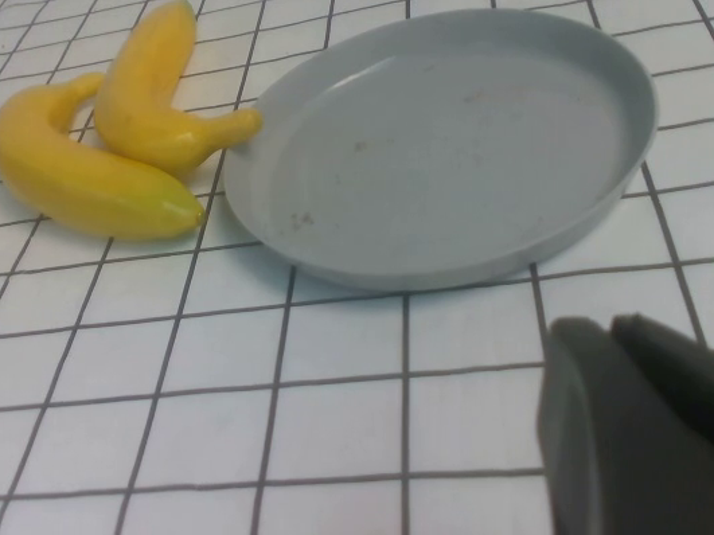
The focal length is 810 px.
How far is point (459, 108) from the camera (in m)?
0.394
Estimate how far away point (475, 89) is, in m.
0.401
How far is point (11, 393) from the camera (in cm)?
34.3
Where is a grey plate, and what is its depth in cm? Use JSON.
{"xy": [448, 152], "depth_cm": 37.3}
